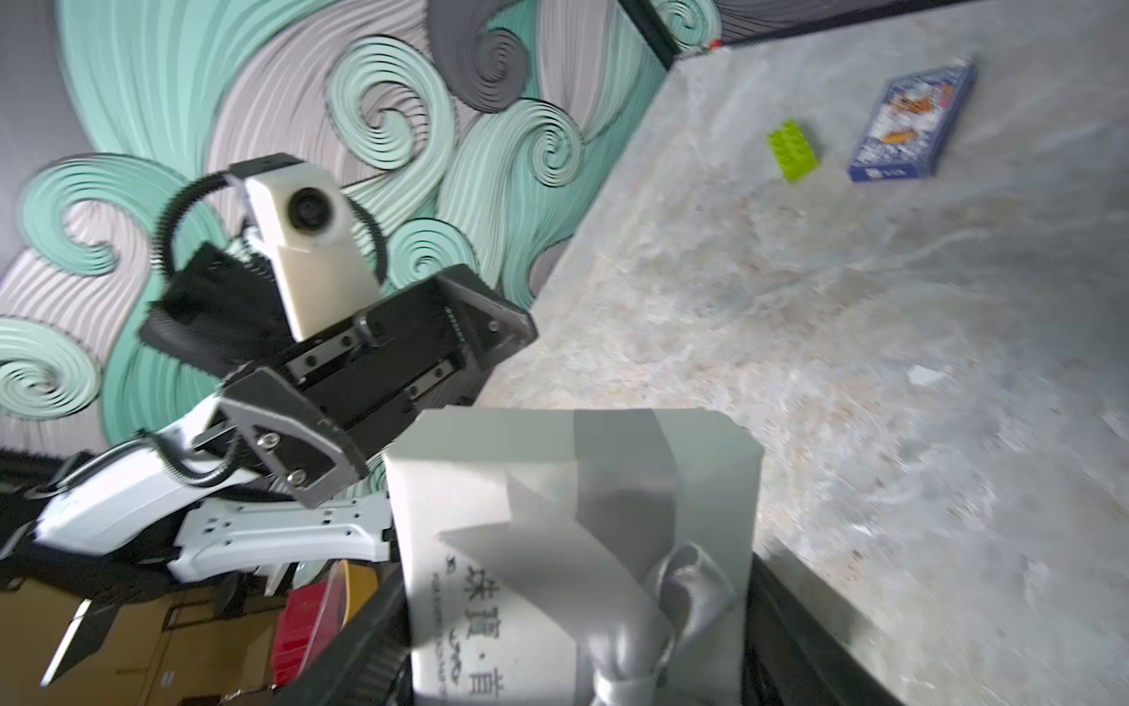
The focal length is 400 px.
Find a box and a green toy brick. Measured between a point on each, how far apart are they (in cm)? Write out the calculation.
Box: pixel (923, 99), depth ~ 34.6 cm
Green toy brick: pixel (790, 145), depth ~ 43.2 cm
Difference in the image plane ~ 7.1 cm
Depth difference = 43.2 - 34.6 = 8.6 cm
Total distance = sqrt(difference in the image plane**2 + depth difference**2) = sqrt(7.1**2 + 8.6**2) = 11.2 cm
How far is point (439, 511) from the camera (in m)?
0.074
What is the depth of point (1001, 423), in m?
0.251
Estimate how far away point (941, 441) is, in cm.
26.8
